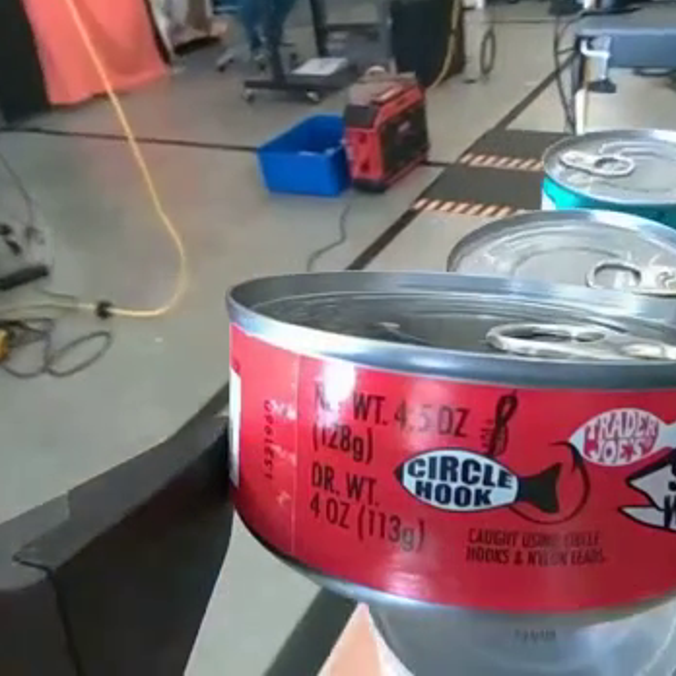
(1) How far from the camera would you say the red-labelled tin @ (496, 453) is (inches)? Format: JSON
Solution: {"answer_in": 2.9}
